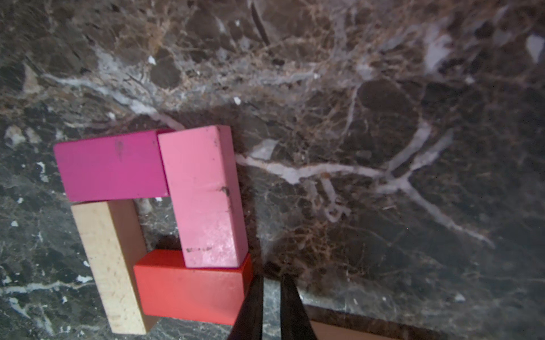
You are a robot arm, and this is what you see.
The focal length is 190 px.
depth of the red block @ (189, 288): 9.5 cm
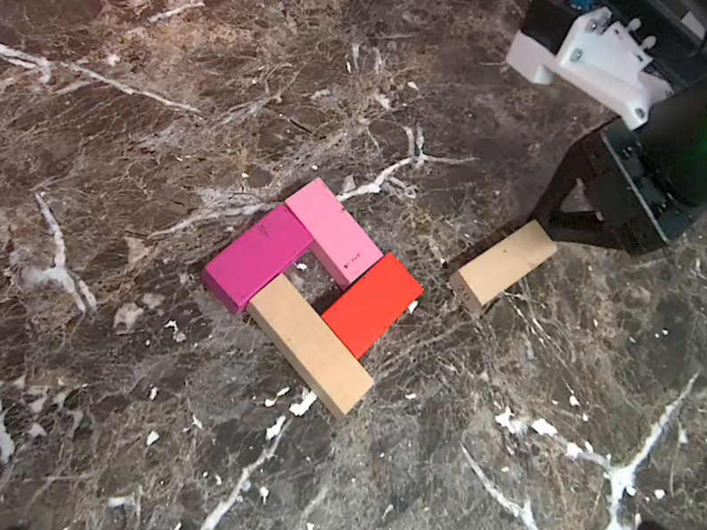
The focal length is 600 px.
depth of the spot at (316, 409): 32.3 cm
